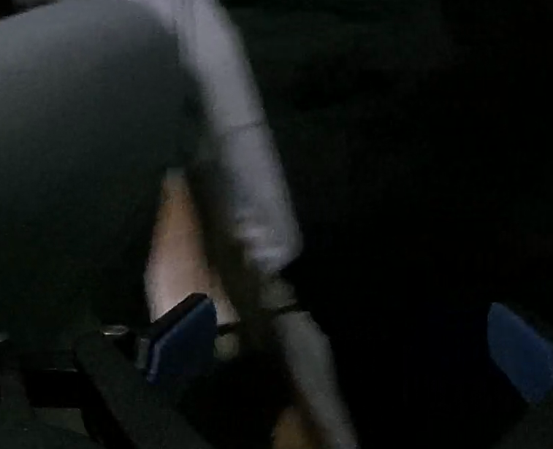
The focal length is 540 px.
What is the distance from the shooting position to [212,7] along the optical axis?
17.13 inches

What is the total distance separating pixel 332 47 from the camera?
36.5cm

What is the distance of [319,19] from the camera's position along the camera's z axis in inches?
15.59

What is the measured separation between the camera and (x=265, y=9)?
420mm
